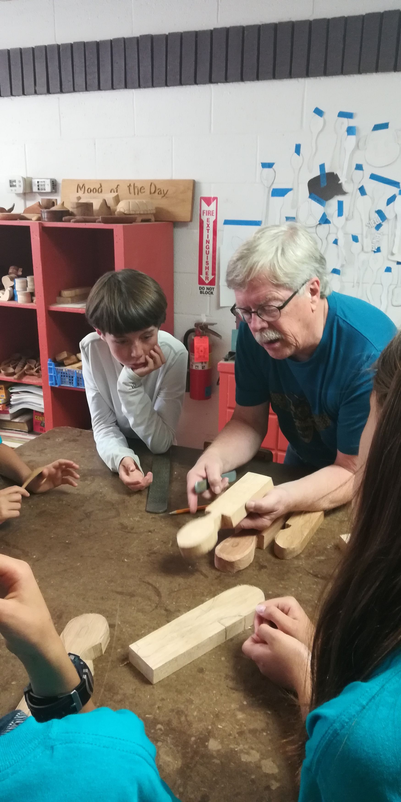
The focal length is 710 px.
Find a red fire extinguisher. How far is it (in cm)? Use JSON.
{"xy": [200, 359], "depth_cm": 295.1}
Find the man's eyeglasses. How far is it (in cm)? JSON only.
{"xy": [263, 310], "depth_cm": 157.0}
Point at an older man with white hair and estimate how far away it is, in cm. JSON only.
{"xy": [296, 373], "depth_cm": 165.8}
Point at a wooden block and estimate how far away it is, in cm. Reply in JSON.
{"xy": [195, 633], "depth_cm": 115.5}
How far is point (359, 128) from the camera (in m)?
2.545
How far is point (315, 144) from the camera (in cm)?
261.9
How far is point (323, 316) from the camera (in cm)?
161.4
